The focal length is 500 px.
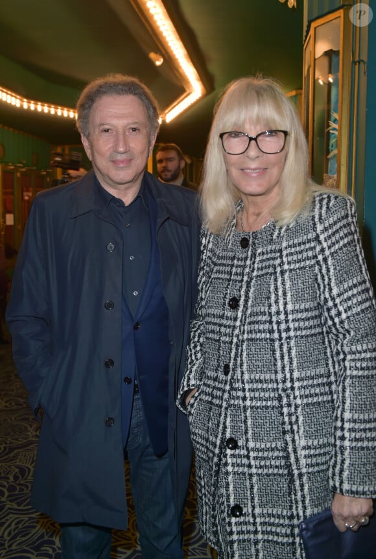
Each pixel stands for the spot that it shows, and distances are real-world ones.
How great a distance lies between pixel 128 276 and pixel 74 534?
93 cm

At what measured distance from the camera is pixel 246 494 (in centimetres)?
142

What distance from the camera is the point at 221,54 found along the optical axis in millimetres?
6980

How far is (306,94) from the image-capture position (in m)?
3.41

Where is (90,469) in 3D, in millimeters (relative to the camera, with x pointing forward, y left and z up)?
(1662, 327, -638)

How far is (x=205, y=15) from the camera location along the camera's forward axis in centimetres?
571

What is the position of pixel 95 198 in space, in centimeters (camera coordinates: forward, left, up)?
(177, 33, 29)

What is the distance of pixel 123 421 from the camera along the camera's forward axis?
1739mm

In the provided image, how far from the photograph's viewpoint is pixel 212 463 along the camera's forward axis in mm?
1461

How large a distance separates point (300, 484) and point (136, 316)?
74cm

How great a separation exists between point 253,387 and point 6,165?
455 inches

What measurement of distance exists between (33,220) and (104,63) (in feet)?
21.9

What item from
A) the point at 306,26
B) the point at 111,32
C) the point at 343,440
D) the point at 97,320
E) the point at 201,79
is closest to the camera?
the point at 343,440

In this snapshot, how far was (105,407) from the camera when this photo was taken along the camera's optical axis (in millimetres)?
1661

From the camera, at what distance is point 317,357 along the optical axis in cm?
135

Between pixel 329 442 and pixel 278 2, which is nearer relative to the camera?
pixel 329 442

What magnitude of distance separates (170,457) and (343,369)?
773 mm

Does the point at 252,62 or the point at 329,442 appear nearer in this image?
the point at 329,442

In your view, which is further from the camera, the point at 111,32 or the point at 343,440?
the point at 111,32

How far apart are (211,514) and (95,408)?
50cm

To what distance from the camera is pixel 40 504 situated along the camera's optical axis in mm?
1733

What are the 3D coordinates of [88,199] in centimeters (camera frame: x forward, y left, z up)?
(176, 35, 28)

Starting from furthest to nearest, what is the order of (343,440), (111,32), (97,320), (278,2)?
(111,32)
(278,2)
(97,320)
(343,440)
